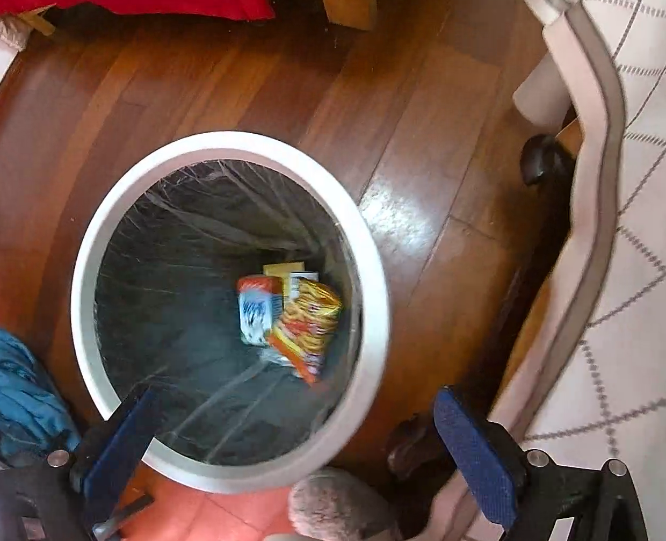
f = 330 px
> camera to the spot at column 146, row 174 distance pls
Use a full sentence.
The z-distance from the camera to the spot at column 146, row 174 is 21.3 cm.
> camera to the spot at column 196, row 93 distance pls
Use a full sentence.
The z-distance from the camera to the spot at column 196, row 93 is 52.9 cm.
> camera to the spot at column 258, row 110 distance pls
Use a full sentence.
The z-distance from the camera to the spot at column 258, row 110 is 50.3 cm.
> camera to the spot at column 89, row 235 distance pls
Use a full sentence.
The z-distance from the camera to the spot at column 89, row 235 is 21.5 cm.
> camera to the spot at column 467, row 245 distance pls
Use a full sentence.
The z-distance from the camera to the spot at column 467, row 245 is 43.6 cm.
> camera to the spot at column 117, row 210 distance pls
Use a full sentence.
The z-distance from the camera to the spot at column 117, row 210 is 22.0 cm.
